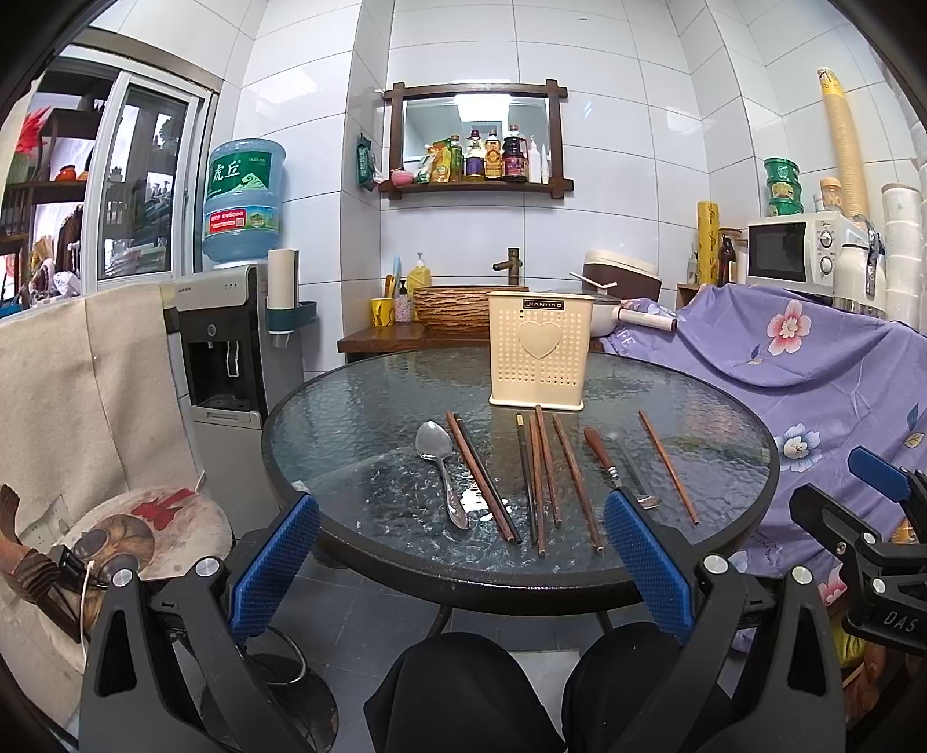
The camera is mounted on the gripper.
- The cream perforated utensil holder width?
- 5.1 inches.
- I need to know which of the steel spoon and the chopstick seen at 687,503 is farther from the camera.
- The steel spoon.
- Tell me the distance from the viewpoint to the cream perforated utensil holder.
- 17.8 inches.
